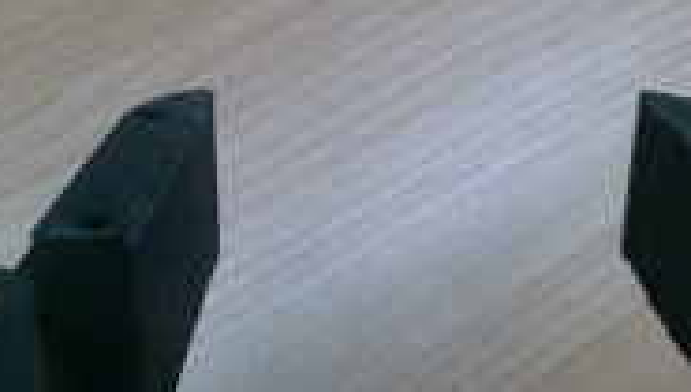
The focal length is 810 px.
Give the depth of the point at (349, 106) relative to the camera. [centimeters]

19.8

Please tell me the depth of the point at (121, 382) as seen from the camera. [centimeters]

7.7

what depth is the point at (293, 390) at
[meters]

0.165

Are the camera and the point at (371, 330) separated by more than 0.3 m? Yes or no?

no

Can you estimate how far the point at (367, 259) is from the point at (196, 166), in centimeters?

8.9

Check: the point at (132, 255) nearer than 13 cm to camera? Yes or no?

yes

